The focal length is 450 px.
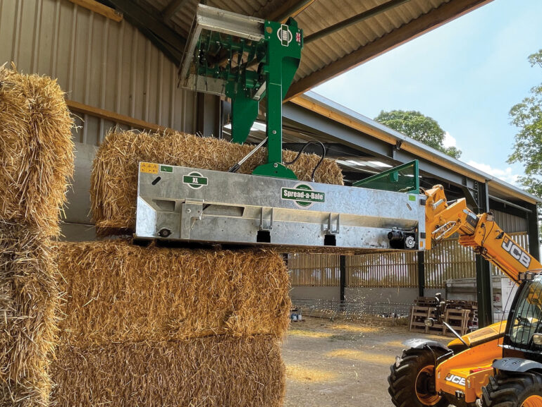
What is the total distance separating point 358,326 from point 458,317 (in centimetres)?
349

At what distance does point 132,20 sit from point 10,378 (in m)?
5.69

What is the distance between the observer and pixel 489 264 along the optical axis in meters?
11.6

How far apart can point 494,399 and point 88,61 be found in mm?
6537

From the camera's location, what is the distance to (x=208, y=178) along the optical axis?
3731 millimetres

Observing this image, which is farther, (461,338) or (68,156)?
(461,338)

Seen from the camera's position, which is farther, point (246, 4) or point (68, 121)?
point (246, 4)

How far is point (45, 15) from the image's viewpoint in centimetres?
630

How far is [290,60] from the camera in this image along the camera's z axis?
461 cm

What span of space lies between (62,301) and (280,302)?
1.85 metres

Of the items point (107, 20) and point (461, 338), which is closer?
point (461, 338)

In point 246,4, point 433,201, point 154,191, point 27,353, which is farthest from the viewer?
point 246,4

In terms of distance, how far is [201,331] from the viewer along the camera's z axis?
4056 millimetres

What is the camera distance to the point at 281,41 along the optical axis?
4.51 metres

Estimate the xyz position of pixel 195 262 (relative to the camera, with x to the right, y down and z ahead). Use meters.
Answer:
(-0.65, 0.52, 4.00)

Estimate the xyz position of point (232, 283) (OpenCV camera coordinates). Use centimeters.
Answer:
(-35, 73, 411)

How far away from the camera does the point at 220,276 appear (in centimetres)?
408

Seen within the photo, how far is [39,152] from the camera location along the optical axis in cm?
309

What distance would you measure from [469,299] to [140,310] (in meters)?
14.4

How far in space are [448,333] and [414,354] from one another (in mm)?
9470

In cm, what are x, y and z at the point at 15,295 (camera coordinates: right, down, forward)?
(-158, 57, 292)

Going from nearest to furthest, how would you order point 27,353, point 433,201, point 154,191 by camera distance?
1. point 27,353
2. point 154,191
3. point 433,201

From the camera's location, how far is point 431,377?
217 inches
